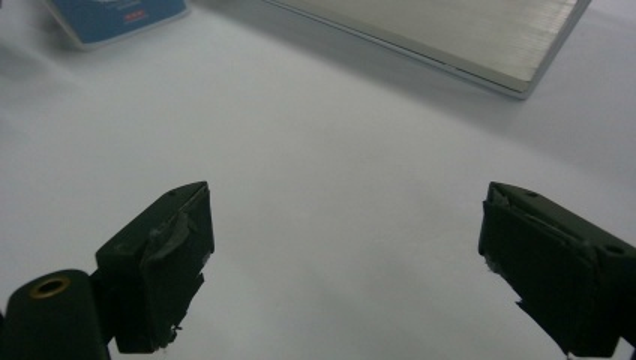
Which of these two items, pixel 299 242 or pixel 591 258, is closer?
pixel 591 258

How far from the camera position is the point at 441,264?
0.568 ft

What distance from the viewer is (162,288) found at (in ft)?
0.223

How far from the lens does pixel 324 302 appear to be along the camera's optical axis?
0.543 feet

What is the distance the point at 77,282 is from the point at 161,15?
12.58 inches

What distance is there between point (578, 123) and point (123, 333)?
0.277 metres

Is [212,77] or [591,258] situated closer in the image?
[591,258]

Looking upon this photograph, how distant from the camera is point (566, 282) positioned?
0.216 ft

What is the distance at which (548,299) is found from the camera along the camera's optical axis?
71 mm

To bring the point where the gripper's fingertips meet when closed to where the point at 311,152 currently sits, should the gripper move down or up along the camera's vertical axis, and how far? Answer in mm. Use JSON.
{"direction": "up", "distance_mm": 25}

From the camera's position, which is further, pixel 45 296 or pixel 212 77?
pixel 212 77

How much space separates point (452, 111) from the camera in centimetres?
23.3

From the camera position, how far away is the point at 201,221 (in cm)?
8.5

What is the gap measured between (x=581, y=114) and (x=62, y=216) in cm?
35.0

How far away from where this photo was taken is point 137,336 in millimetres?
66

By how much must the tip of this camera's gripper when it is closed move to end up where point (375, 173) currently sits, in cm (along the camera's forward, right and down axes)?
(9.5, 2.8, -1.1)

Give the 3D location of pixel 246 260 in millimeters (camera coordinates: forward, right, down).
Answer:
(180, -39, 45)

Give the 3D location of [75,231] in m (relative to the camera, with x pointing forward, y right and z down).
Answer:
(0.194, -0.145, 0.031)

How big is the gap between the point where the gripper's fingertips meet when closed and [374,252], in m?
0.077

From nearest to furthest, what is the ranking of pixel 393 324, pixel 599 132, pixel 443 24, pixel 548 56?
pixel 393 324 < pixel 599 132 < pixel 548 56 < pixel 443 24

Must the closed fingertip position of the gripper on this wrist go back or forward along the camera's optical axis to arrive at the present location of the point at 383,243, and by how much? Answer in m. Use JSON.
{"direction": "forward", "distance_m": 0.069}

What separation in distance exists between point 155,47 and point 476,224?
30.1 cm

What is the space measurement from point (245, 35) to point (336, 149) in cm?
16.0

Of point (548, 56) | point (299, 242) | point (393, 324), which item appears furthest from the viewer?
point (548, 56)

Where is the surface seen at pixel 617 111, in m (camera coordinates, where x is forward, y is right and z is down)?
(0.225, 0.208, -0.047)

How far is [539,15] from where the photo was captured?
26.5 cm
